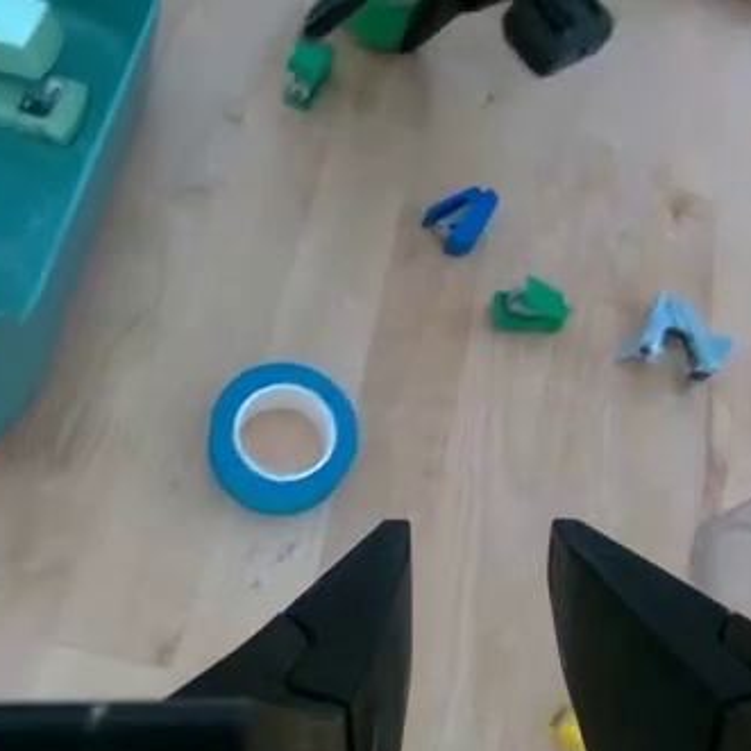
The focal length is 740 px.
the blue tape roll span across - 6 centimetres
the blue tape roll distance from viewpoint - 31 centimetres
